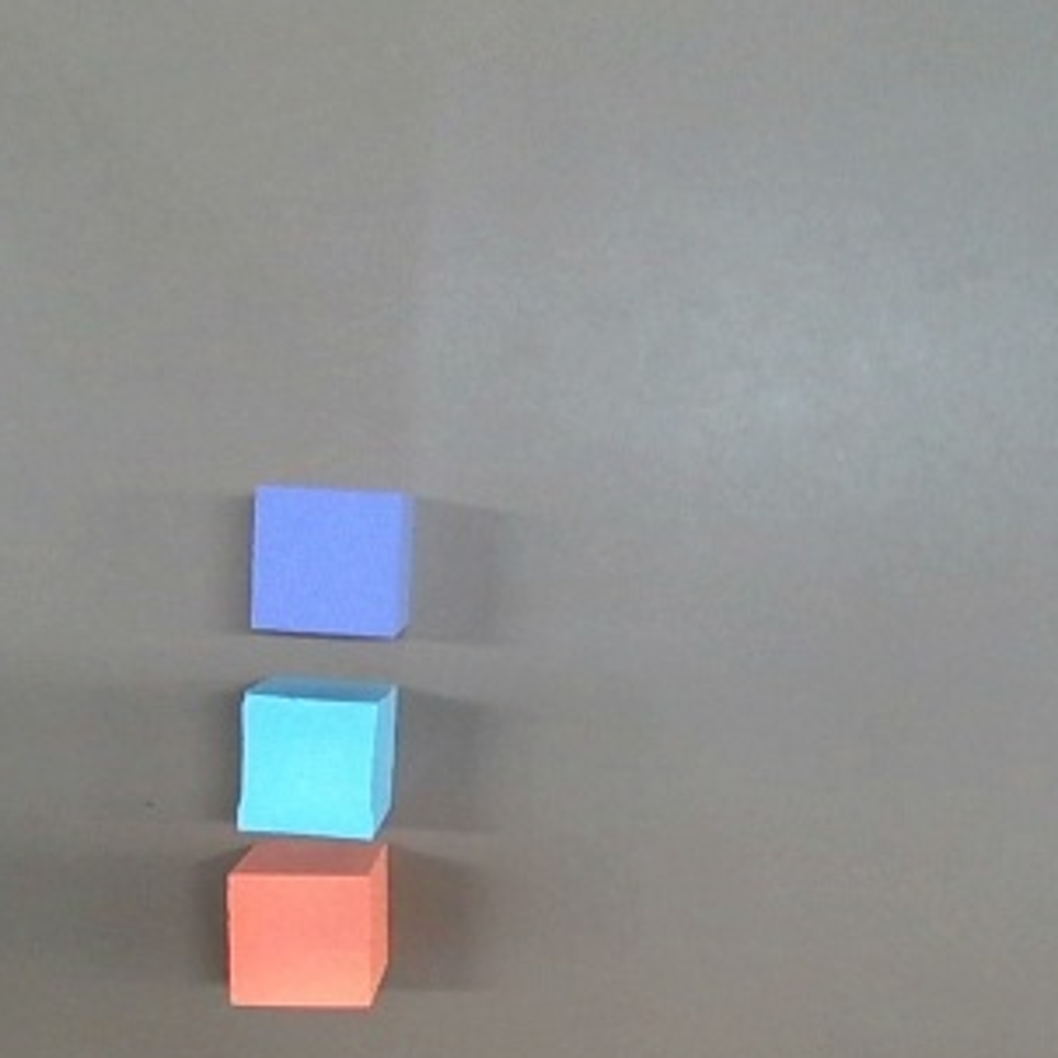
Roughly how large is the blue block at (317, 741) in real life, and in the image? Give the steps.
Actual size ≈ 6.7 cm
Edge pixels: (312, 837), (321, 684)
Size in pixels = √((321 - 312)² + (837 - 684)²) = 153 px
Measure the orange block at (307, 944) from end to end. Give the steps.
Actual size ≈ 7.3 cm
Edge pixels: (307, 843), (307, 1007)
Size in pixels = 1007 - 843 = 164 px
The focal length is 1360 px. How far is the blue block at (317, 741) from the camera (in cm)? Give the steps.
Depth = focal length · actual size / size in pixels = 1360 · 6.7 / 153 = 59.6 cm
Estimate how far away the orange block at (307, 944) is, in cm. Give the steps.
Depth = focal length · actual size / size in pixels = 1360 · 7.3 / 164 = 60.5 cm
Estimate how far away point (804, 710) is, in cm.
63.3
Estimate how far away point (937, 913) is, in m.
0.65
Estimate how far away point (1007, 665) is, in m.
0.63
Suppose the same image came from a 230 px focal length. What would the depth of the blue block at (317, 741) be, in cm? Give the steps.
Depth = focal length · actual size / size in pixels = 230 · 6.7 / 153 = 10.1 cm
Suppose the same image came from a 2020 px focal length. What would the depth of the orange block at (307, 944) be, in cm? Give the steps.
Depth = focal length · actual size / size in pixels = 2020 · 7.3 / 164 = 89.9 cm
